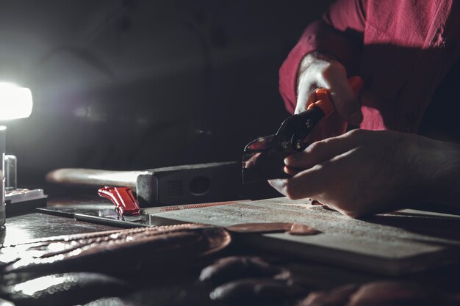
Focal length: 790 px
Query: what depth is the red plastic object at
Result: 93.3 cm
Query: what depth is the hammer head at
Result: 101.8 cm
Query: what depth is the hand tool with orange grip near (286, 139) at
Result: 83.2 cm
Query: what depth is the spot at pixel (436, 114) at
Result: 100.0 cm
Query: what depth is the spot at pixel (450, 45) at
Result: 95.6 cm
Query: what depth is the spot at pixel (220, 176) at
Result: 104.6 cm
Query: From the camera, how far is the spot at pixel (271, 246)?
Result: 70.0 cm
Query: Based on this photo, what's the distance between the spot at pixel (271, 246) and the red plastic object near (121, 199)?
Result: 28.7 cm
